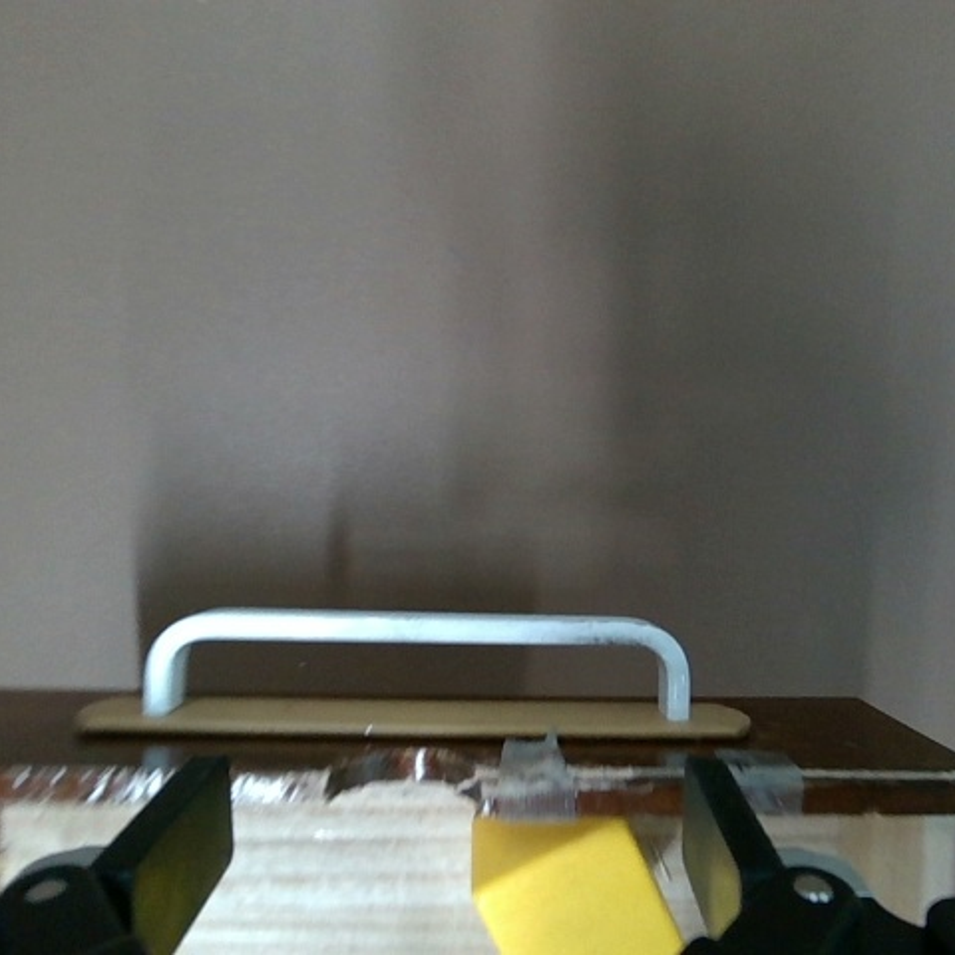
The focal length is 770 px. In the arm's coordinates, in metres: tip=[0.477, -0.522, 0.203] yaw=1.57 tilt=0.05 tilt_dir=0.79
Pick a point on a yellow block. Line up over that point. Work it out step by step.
Yellow block: pixel (562, 886)
Going straight down, the gripper lands at: (465, 645)
Gap right in the picture ≈ 0.028 m
Gap up in the picture ≈ -0.065 m
Picture right, in the arm's axes = (cos(yaw), sin(yaw)) = (cos(1.57), sin(1.57)) = (0.001, 1.000)
Picture up, in the arm's axes = (-sin(yaw), cos(yaw)) = (-1.000, 0.001)
Move = gap right × picture right + gap up × picture up = 0.028 × (0.001, 1.000) + (-0.065) × (-1.000, 0.001) = (0.065, 0.028) m
Goal = tip + move = (0.477, -0.522) + (0.065, 0.028) = (0.542, -0.494) m
Distance to move = √(0.065² + 0.028²) = 0.071 m
Lined up to begin with (within 0.02 m)? 0.071 ≥ 0.02, so no
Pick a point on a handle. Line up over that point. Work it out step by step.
Handle: pixel (215, 625)
Going straight down, the gripper lands at: (465, 645)
Gap right in the picture ≈ -0.079 m
Gap up in the picture ≈ 0.009 m
Picture right, in the arm's axes = (cos(yaw), sin(yaw)) = (cos(1.57), sin(1.57)) = (0.001, 1.000)
Picture up, in the arm's axes = (-sin(yaw), cos(yaw)) = (-1.000, 0.001)
Move = gap right × picture right + gap up × picture up = -0.079 × (0.001, 1.000) + 0.009 × (-1.000, 0.001) = (-0.009, -0.079) m
Goal = tip + move = (0.477, -0.522) + (-0.009, -0.079) = (0.468, -0.601) m
Distance to move = √((-0.009)² + (-0.079)²) = 0.080 m
Lined up to begin with (within 0.02 m)? 0.080 ≥ 0.02, so no
